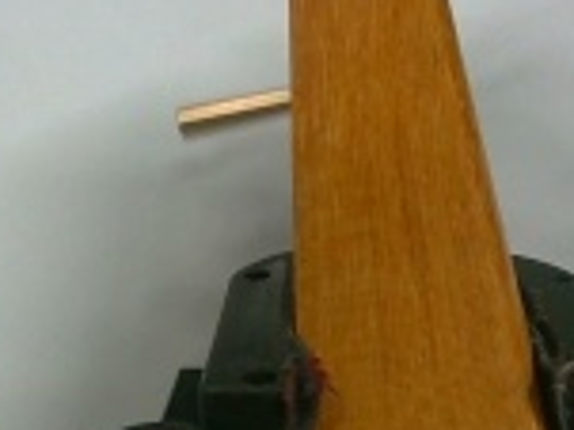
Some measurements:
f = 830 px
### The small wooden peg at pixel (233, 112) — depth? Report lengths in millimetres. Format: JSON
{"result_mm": 264}

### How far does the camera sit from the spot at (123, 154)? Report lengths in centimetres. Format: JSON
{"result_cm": 25.0}

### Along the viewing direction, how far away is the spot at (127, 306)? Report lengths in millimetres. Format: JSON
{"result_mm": 217}

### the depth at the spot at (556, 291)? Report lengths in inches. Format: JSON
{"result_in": 3.7}

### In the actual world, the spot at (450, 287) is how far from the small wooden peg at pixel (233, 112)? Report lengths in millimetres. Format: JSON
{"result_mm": 187}

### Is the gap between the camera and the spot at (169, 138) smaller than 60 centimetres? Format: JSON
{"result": true}

